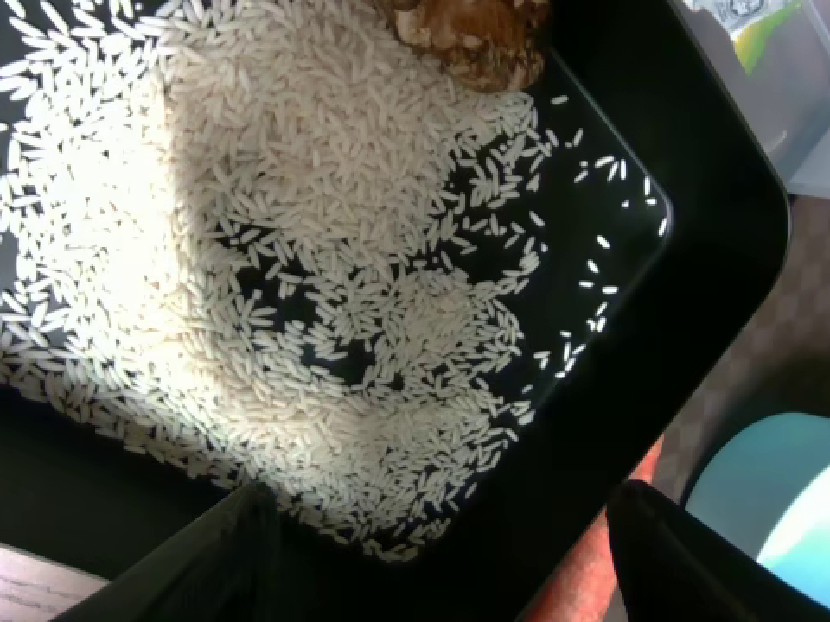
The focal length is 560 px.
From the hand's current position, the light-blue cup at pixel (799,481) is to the right.
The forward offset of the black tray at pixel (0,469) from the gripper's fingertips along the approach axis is 2 cm.
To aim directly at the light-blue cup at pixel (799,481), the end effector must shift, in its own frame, down.
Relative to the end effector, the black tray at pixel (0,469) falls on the left.
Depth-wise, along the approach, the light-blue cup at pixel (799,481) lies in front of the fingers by 9 cm.
